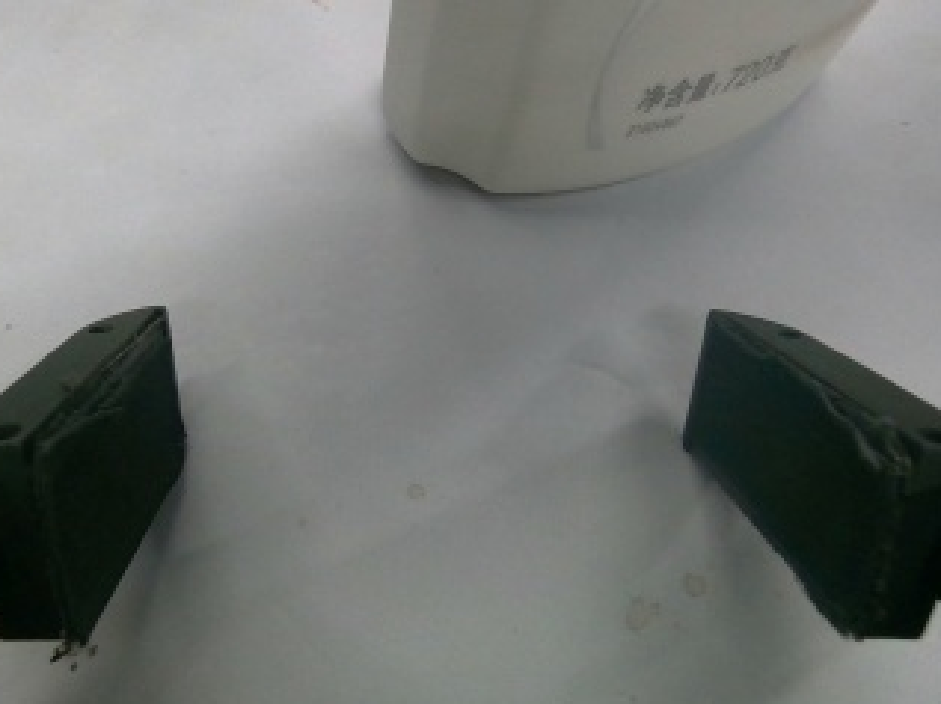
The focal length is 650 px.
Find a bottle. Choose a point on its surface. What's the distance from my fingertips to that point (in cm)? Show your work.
Where the fingertips would meet: pixel (452, 368), depth ~ 11.2 cm
Bottle: pixel (553, 96), depth ~ 10.0 cm
Forward = object depth - fingertip depth = 10.0 - 11.2 = -1.2 cm
Right of the fingertips ~ 1.5 cm
Down from the fingertips ~ -4.2 cm
Straight-line distance = sqrt(forward**2 + right**2 + down**2) = sqrt((-1.2)**2 + 1.5**2 + (-4.2)**2) = 4.6 cm
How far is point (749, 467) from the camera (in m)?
0.081
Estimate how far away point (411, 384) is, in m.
0.108
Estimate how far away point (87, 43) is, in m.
0.140
